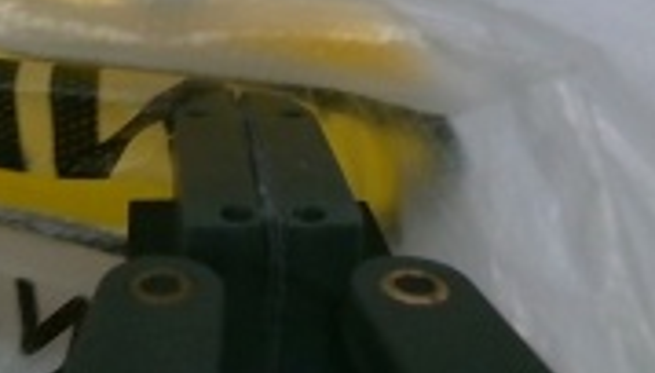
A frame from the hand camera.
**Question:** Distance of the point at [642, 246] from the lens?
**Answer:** 114 mm

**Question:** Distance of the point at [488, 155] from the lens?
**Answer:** 126 mm

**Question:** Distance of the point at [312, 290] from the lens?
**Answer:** 82 mm

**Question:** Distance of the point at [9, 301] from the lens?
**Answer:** 109 mm

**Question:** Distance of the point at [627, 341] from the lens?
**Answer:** 107 mm

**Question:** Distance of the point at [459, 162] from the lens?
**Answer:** 125 mm

